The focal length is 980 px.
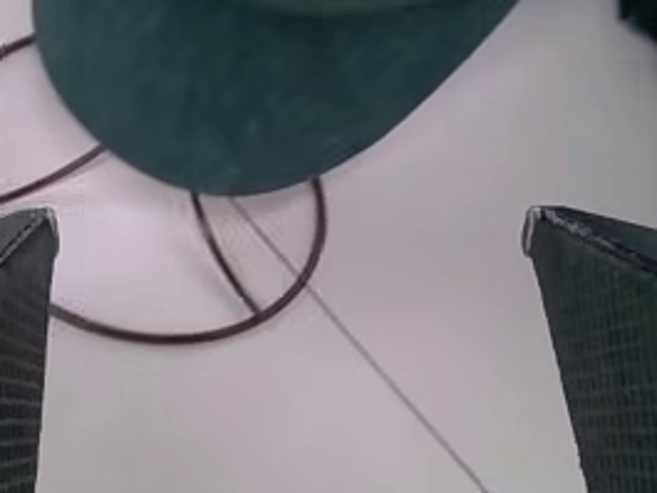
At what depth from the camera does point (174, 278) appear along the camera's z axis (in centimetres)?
37.9

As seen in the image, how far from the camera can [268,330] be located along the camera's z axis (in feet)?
1.258

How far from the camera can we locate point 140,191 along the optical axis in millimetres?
397

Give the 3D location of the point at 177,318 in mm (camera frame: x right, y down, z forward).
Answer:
(-57, 27, 369)

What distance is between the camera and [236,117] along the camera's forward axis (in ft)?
1.124

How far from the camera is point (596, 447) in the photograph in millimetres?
95

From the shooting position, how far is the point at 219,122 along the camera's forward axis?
0.348 m

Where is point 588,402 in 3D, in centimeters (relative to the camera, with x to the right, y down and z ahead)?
(2.3, 1.4, 9.7)

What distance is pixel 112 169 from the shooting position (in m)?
0.397

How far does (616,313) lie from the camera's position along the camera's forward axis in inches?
3.55

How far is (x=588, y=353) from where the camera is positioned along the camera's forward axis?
96 mm

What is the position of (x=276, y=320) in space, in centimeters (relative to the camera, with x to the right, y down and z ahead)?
(-2.1, 2.8, 38.7)
